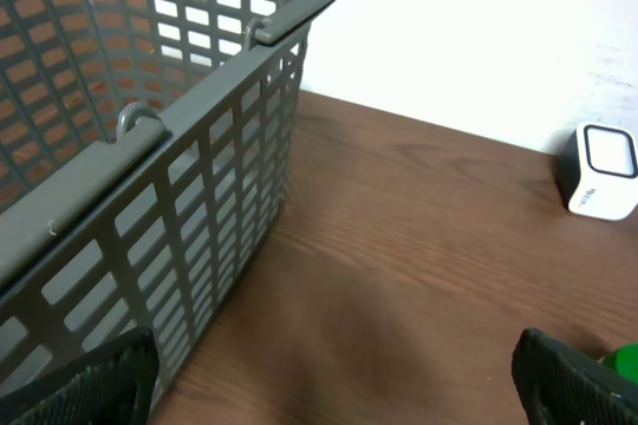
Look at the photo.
### How far ahead of your fingertips is the basket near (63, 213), counting only the way the gripper faces?
0.027 m

### how much to nudge the hand left or right for the basket
[A] right 0.077 m
[B] left 0.077 m
B

### In the wrist camera, up or down from the end effector centerline, how far is the basket?
[A] up 0.024 m
[B] down 0.024 m
A

